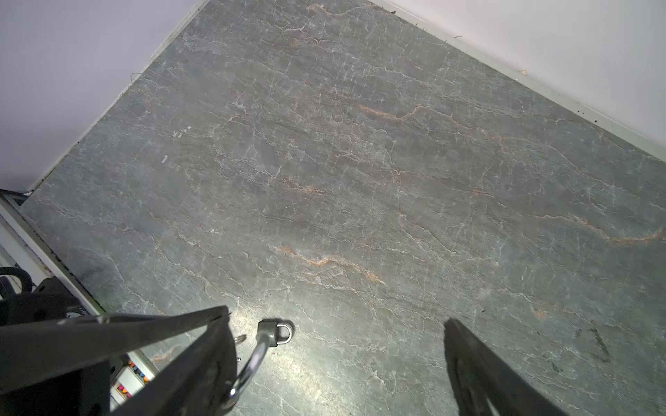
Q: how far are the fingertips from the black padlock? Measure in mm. 295 mm.
